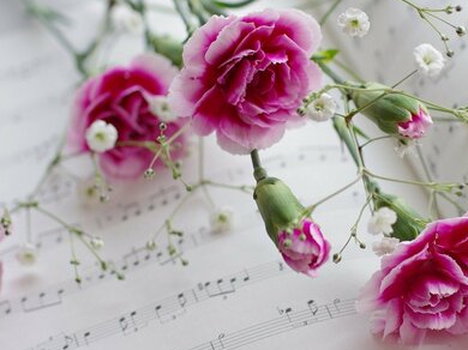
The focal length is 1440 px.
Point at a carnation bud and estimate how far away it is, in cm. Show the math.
Pixel: (291, 227)
Edge pixels: (261, 177), (316, 270)
Size in the image = √((316 - 261)² + (270 - 177)²) = 108 px
True size ≈ 2.9 cm
Distance from the camera = focal length · true size / size in the image = 1440 · 2.9 / 108 = 38.7 cm
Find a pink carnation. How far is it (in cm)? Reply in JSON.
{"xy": [443, 277], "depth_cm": 38.8}
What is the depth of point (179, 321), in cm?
41.9
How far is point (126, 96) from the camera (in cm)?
46.0
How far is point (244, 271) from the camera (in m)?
0.430
